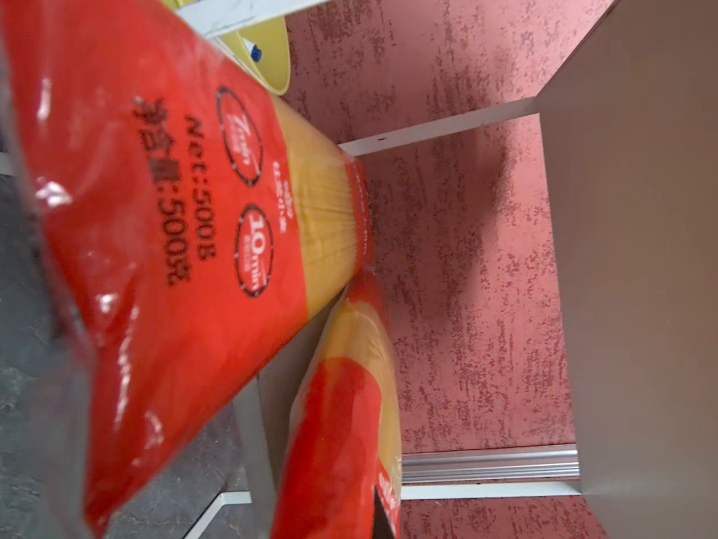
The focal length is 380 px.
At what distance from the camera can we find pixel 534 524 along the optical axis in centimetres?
57.6

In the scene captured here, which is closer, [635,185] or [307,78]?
[635,185]

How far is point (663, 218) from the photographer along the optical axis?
16.7 centimetres

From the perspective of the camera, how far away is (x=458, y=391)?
573 millimetres

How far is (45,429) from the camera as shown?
208 millimetres

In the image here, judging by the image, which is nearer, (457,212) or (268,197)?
(268,197)

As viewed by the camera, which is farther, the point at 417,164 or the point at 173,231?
the point at 417,164

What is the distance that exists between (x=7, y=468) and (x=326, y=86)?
34.5cm

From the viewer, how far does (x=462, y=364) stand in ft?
1.779

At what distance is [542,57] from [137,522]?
0.469 m

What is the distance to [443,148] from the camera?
38.5cm

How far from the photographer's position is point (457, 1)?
0.324m

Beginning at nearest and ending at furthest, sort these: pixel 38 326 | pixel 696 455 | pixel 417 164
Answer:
pixel 696 455 → pixel 38 326 → pixel 417 164

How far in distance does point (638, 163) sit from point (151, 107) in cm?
19.7

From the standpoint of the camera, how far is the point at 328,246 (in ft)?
0.522

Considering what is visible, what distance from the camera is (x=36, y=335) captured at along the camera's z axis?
0.698 ft

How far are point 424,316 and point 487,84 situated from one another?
25.5cm

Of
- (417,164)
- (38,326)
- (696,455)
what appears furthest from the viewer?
(417,164)

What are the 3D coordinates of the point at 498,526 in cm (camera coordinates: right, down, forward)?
(21.0, 36.6, 58.3)

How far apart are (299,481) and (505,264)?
41.7 centimetres

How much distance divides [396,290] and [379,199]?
11.6cm

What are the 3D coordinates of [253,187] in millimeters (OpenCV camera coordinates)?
(-26, -19, 94)

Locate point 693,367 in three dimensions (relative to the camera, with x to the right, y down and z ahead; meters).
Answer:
(0.132, 0.037, 0.160)
